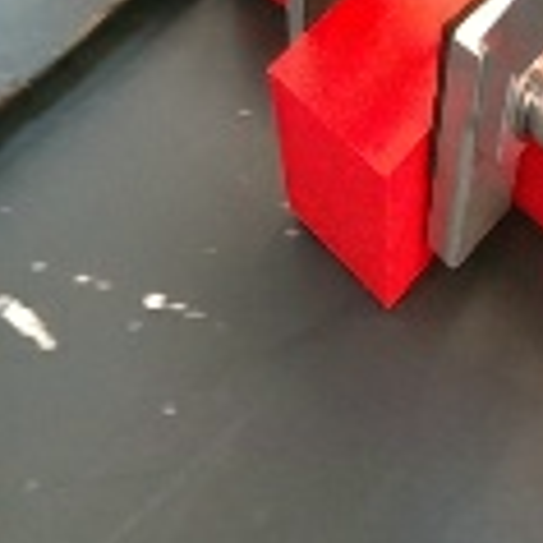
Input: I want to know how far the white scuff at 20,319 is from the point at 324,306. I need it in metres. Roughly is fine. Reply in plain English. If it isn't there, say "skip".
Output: The distance separating the white scuff at 20,319 and the point at 324,306 is roughly 0.06 m.
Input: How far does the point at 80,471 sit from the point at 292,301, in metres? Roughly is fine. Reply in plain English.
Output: The point at 292,301 and the point at 80,471 sit about 0.05 m from each other.
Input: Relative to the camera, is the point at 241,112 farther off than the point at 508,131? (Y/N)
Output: Y
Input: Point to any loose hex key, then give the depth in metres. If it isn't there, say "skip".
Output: skip
